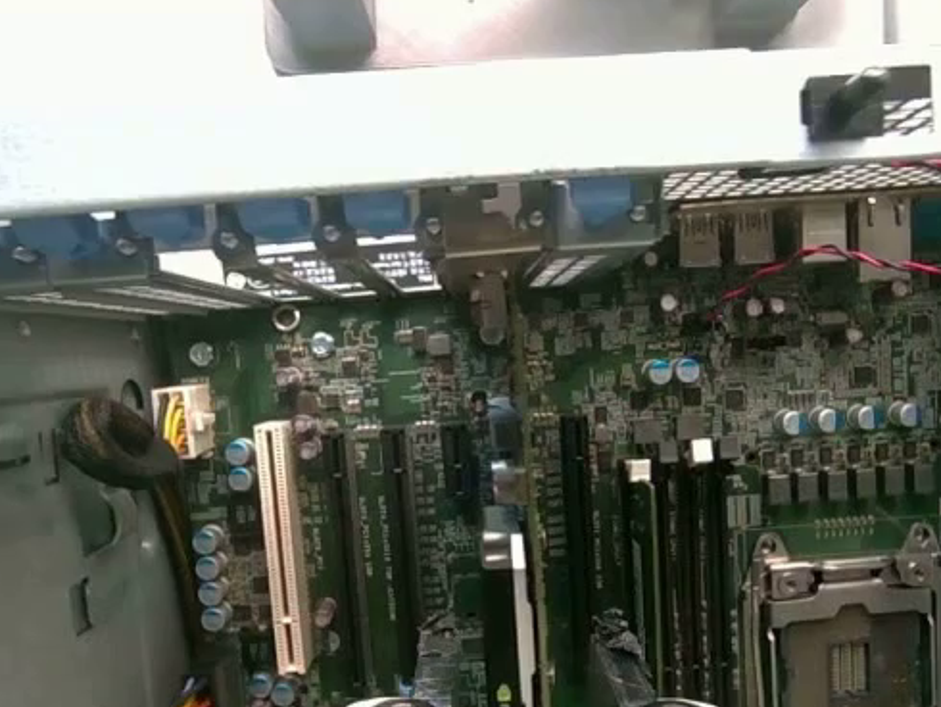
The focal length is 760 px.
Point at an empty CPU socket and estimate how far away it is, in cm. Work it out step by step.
Position in the image: (847, 654)
Edges: (760, 636), (940, 653)
Span in pixels = sqrt((940 - 760)**2 + (653 - 636)**2) = 181 px
Physical span ~ 6.6 cm
Depth = focal length * physical span / span in pixels = 760 * 6.6 / 181 = 27.7 cm
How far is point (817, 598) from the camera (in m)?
0.27
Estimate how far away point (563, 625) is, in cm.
27.0
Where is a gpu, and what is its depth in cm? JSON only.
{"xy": [511, 690], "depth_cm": 19.3}
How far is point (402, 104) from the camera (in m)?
0.11
